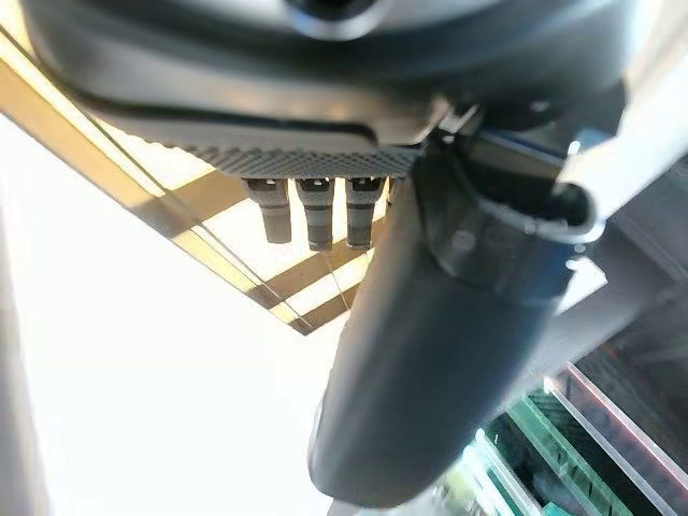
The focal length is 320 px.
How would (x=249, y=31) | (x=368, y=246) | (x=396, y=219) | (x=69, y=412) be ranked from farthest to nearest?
(x=69, y=412) → (x=368, y=246) → (x=396, y=219) → (x=249, y=31)

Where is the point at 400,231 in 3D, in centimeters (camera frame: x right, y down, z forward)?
(0.8, -0.8, 5.9)

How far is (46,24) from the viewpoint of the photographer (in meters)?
0.040

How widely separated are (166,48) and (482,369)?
0.227 ft

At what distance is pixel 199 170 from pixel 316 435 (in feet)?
2.547

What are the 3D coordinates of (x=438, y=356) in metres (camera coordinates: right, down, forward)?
(0.015, 0.015, 0.061)

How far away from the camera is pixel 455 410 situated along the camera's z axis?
6.7 cm

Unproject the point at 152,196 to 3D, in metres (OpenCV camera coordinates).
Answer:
(-0.445, -0.169, 0.717)

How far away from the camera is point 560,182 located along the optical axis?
5.4 centimetres

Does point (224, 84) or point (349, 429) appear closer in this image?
point (224, 84)

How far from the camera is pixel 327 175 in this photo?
8.4cm

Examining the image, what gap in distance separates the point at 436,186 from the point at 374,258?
0.79 inches

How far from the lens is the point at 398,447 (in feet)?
0.242

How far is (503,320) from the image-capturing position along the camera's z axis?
55mm

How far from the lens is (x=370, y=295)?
0.066 meters

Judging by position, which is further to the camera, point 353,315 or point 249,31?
point 353,315

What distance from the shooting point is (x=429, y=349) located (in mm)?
61

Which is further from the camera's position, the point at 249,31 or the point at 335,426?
the point at 335,426

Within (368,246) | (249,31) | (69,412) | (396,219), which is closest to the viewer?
(249,31)

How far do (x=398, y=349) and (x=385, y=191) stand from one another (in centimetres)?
10.9

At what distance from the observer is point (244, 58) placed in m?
0.042

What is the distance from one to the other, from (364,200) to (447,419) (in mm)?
93

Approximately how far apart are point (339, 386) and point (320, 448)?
2.2 centimetres
